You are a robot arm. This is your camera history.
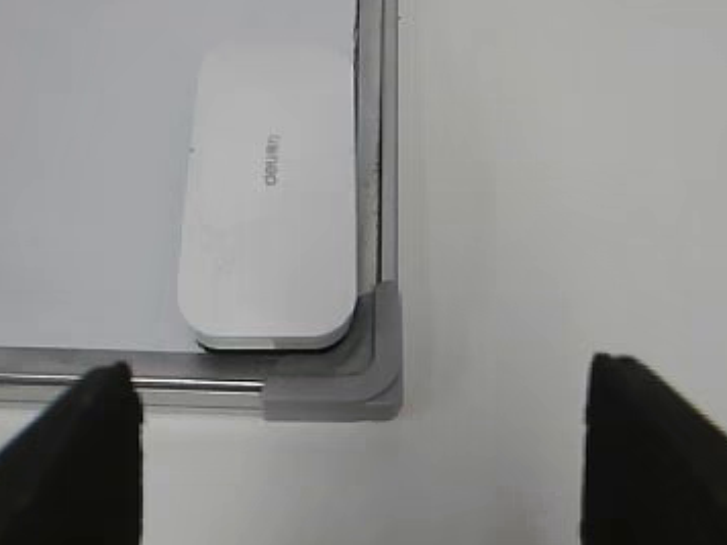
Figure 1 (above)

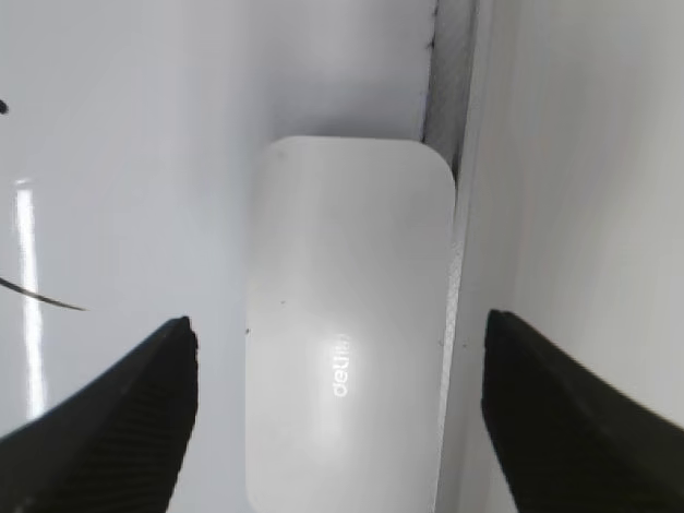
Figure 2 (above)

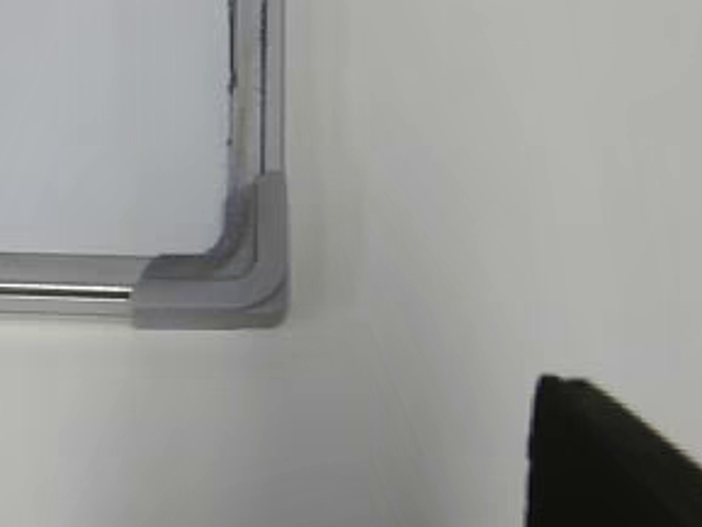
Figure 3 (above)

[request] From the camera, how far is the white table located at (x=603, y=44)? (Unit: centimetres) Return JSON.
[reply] {"answer_cm": 42.2}
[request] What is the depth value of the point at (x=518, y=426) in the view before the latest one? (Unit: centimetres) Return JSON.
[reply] {"answer_cm": 10.1}
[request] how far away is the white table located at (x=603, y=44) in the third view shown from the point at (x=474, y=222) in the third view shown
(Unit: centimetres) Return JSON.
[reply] {"answer_cm": 8.6}
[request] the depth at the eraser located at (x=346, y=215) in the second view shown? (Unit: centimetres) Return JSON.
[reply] {"answer_cm": 17.3}
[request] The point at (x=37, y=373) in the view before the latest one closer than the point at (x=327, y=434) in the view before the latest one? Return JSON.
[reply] {"answer": false}
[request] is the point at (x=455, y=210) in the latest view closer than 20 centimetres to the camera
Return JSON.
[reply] {"answer": false}
